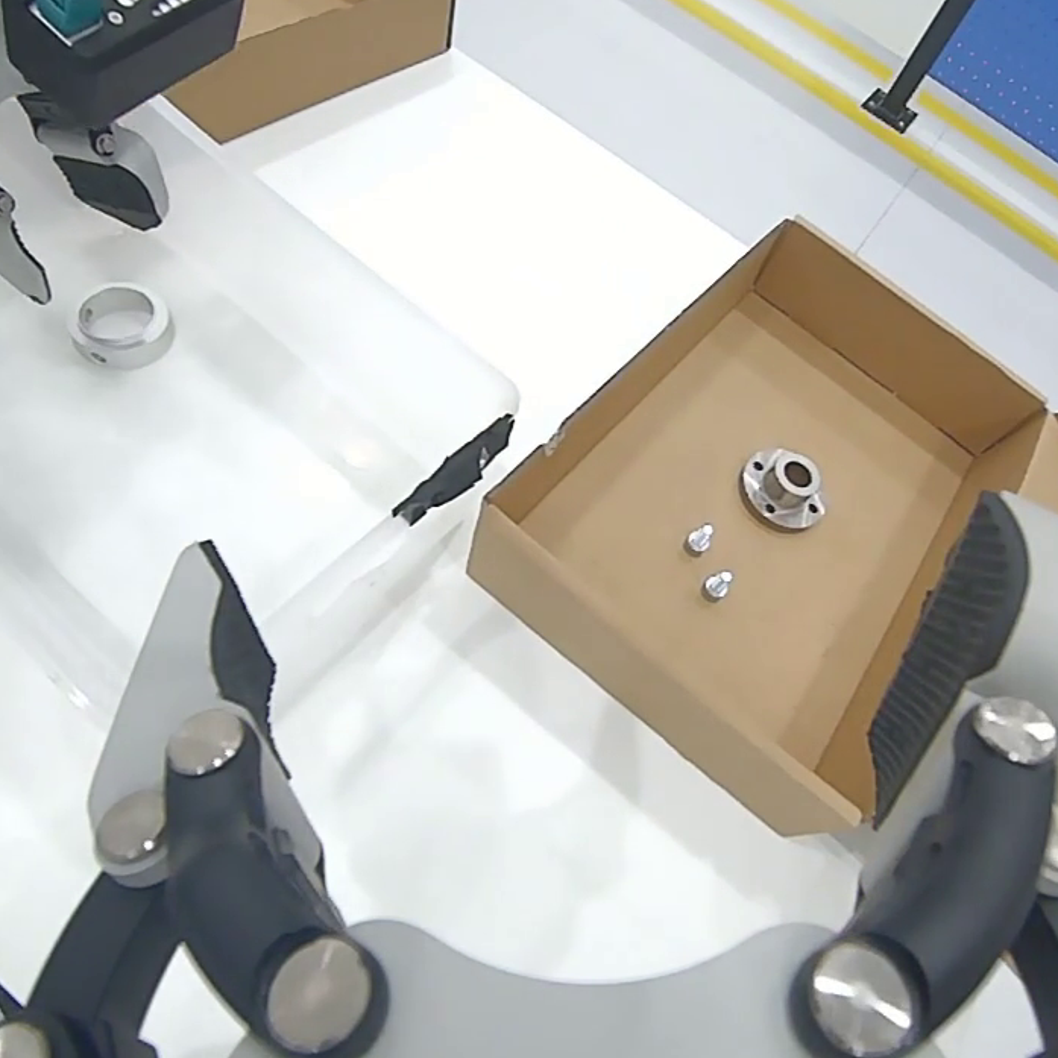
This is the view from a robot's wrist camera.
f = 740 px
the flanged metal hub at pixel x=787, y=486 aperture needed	1.9 inches
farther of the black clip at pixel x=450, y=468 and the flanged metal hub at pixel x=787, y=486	the flanged metal hub
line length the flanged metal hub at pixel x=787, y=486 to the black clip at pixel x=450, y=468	8.6 inches
